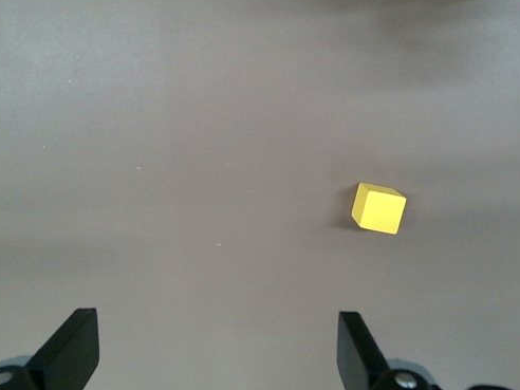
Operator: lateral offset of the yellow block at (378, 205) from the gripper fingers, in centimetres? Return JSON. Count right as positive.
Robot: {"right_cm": 17.6}
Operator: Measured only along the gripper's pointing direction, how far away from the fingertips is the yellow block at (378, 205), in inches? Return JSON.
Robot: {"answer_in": 13.6}
